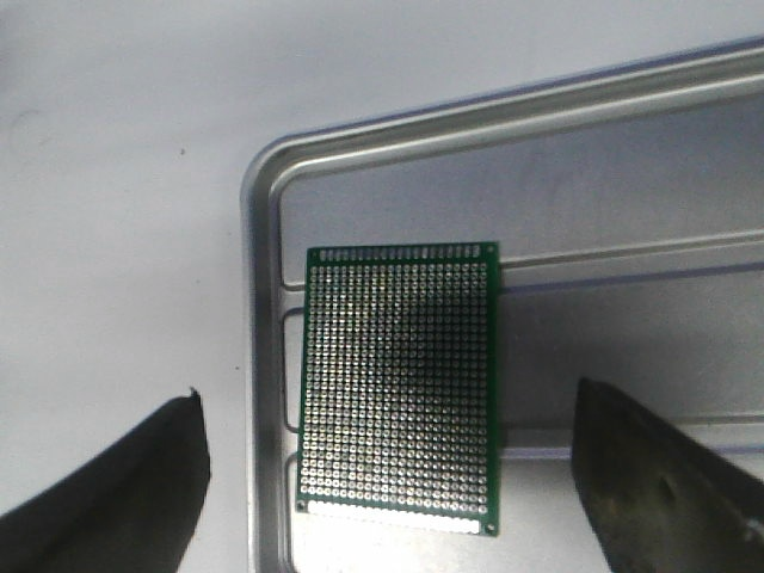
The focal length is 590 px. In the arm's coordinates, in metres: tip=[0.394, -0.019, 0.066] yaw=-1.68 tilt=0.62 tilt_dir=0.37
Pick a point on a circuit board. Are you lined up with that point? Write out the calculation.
Circuit board: pixel (399, 432)
Going straight down, the gripper lands at: (453, 417)
Error right in the image: about -0.017 m
Error up in the image: about -0.005 m
Image right, in the arm's axes = (cos(yaw), sin(yaw)) = (cos(-1.68), sin(-1.68)) = (-0.109, -0.994)
Image up, in the arm's axes = (-sin(yaw), cos(yaw)) = (0.994, -0.109)
Move = error right * image right + error up * image up = -0.017 * (-0.109, -0.994) + (-0.005) * (0.994, -0.109) = (-0.003, 0.017) m
Target = tip + move = (0.394, -0.019) + (-0.003, 0.017) = (0.391, -0.002) m
Distance to move = sqrt((-0.003)^2 + 0.017^2) = 0.017 m
Lined up (within 0.02 m)? 0.017 < 0.02, so yes
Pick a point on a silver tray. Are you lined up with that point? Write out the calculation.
Silver tray: pixel (614, 184)
Going straight down, the gripper lands at: (453, 417)
Error right in the image: about 0.047 m
Error up in the image: about 0.064 m
Image right, in the arm's axes = (cos(yaw), sin(yaw)) = (cos(-1.68), sin(-1.68)) = (-0.109, -0.994)
Image up, in the arm's axes = (-sin(yaw), cos(yaw)) = (0.994, -0.109)
Move = error right * image right + error up * image up = 0.047 * (-0.109, -0.994) + 0.064 * (0.994, -0.109) = (0.058, -0.054) m
Target = tip + move = (0.394, -0.019) + (0.058, -0.054) = (0.452, -0.073) m
Distance to move = sqrt(0.058^2 + (-0.054)^2) = 0.079 m
Lined up (within 0.02 m)? 0.079 >= 0.02, so no
